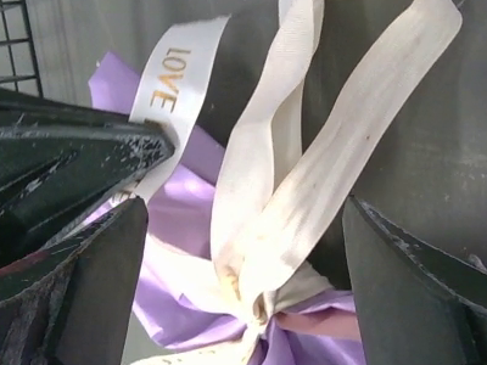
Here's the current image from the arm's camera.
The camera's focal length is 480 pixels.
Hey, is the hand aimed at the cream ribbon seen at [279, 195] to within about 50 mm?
yes
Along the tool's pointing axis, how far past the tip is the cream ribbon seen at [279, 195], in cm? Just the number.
2.0
